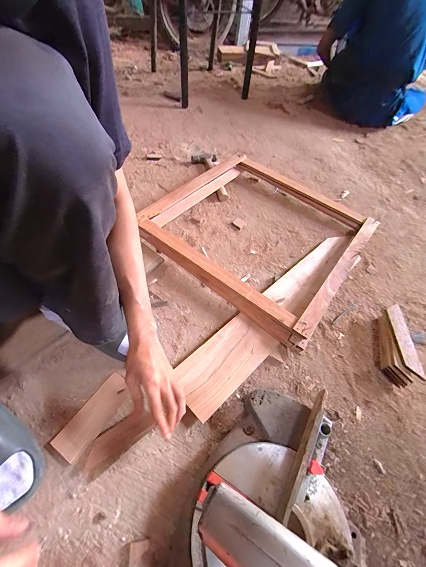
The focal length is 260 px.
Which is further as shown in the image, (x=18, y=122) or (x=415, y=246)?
(x=415, y=246)

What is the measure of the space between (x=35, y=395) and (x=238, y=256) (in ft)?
1.827

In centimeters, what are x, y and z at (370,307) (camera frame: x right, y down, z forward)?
(39.4, 6.1, 64.6)

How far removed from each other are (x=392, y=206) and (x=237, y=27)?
1.792m

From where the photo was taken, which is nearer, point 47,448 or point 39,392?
point 47,448

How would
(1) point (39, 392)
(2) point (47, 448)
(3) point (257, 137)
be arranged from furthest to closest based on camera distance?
(3) point (257, 137), (1) point (39, 392), (2) point (47, 448)

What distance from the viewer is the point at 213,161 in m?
0.994

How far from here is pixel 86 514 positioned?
1.297ft

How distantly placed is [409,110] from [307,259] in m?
1.266

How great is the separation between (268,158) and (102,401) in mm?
1021

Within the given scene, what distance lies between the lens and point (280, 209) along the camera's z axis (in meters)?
0.864

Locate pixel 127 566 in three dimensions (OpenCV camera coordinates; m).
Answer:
(-0.121, 0.401, 0.365)

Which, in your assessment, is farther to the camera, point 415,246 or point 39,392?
point 415,246

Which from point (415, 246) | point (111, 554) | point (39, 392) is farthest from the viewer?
point (415, 246)

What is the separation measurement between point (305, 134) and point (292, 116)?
0.843 ft

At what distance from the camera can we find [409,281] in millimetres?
694

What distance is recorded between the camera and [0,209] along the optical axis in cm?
19.1

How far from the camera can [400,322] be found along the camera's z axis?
0.563 metres

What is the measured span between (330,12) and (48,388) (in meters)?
2.679

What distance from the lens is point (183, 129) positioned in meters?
1.127

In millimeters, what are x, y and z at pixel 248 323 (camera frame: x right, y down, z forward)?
(80, 89, 584)

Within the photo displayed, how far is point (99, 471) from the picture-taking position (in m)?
0.423

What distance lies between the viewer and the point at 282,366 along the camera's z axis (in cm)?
54.8
